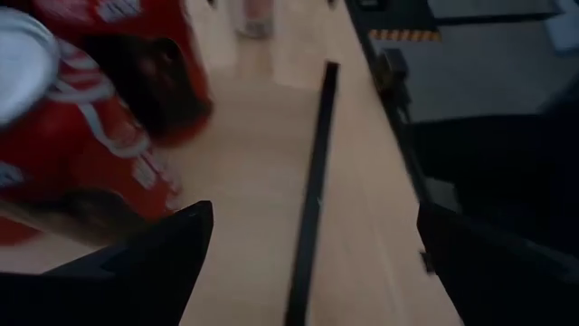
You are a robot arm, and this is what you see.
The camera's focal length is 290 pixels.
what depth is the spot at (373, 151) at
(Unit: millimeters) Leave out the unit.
395
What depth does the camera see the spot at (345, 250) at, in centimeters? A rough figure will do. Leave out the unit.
33
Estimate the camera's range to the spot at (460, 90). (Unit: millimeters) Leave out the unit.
1551
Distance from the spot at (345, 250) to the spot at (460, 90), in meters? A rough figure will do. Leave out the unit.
1.56
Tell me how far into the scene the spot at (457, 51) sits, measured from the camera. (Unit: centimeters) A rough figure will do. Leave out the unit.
168
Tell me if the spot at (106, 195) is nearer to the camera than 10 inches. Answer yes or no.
yes
